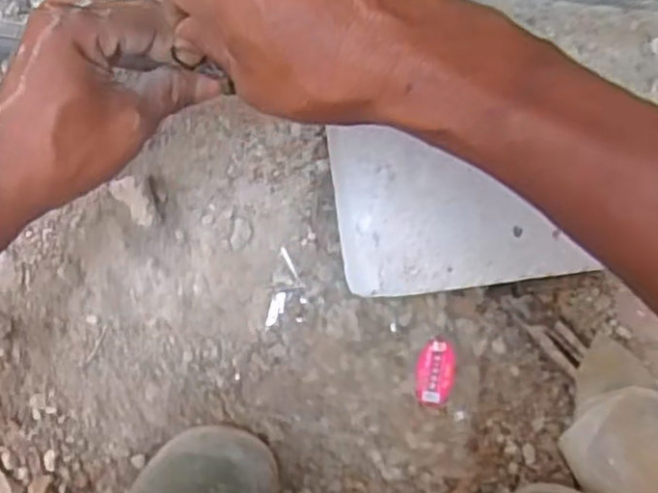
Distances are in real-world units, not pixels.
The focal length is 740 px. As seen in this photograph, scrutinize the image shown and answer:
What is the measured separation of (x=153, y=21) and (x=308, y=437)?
0.321m

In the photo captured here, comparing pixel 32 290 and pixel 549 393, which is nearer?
pixel 32 290

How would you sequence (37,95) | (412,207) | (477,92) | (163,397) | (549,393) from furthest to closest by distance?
(549,393) > (163,397) > (412,207) > (37,95) > (477,92)

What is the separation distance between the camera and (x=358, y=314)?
0.526 m

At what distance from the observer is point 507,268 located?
46.8cm

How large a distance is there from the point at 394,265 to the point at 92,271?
0.207 m

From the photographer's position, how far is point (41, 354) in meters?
0.493

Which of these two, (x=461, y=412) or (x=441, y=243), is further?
(x=461, y=412)

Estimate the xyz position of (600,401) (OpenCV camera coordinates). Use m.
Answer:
(0.185, 0.106, 0.531)

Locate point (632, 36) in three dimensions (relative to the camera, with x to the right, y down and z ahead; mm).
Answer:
(223, -155, 566)

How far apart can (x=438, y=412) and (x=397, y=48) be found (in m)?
0.339

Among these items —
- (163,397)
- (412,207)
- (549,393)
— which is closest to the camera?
(412,207)

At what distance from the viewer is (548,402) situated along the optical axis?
56.4 centimetres

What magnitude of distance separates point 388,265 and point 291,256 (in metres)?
0.083

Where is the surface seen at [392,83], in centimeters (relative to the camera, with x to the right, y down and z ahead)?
(2.2, -5.7, 26.0)

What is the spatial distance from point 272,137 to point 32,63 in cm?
24.0

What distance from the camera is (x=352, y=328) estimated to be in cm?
52.3

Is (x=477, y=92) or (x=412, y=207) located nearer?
(x=477, y=92)

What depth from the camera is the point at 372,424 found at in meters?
0.537

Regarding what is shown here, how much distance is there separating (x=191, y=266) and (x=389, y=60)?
293 millimetres

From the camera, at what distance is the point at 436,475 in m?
0.539

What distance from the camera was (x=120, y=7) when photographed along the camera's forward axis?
0.325 metres

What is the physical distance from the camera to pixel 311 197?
52.7 centimetres
